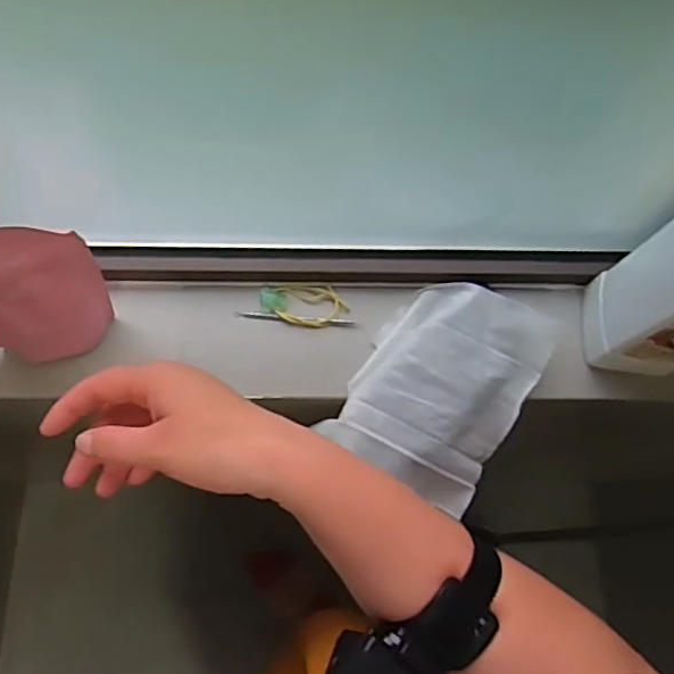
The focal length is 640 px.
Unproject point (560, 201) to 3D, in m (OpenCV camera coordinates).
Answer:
(0.203, -0.124, 0.590)

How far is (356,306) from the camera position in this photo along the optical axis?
58.4cm

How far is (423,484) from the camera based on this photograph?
0.544 meters

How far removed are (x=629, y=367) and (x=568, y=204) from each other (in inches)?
6.04

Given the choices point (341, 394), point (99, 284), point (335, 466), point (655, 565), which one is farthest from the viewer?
point (655, 565)

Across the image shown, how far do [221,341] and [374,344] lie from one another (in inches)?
5.32

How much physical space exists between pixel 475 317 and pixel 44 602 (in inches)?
49.43

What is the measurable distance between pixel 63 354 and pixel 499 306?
1.231ft

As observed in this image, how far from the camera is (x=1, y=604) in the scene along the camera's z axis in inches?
50.19

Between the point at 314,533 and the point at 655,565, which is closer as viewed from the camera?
the point at 314,533

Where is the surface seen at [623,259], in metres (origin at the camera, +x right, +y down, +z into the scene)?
(0.239, -0.066, 0.548)

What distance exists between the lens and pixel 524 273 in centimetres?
64.5

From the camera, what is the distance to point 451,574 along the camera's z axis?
354mm

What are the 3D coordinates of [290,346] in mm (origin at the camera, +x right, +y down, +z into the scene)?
(-42, 7, 564)

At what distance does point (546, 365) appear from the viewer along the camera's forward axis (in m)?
0.560

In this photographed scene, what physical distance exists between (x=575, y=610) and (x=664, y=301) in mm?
243

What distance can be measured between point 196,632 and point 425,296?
1081mm

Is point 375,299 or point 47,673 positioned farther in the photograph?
point 47,673

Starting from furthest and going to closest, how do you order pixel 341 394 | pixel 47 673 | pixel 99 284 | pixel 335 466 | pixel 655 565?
pixel 47 673
pixel 655 565
pixel 341 394
pixel 99 284
pixel 335 466

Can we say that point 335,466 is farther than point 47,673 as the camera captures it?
No

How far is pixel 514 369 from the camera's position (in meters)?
0.570

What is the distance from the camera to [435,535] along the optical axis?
1.186 ft

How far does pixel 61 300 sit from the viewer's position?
47.8cm
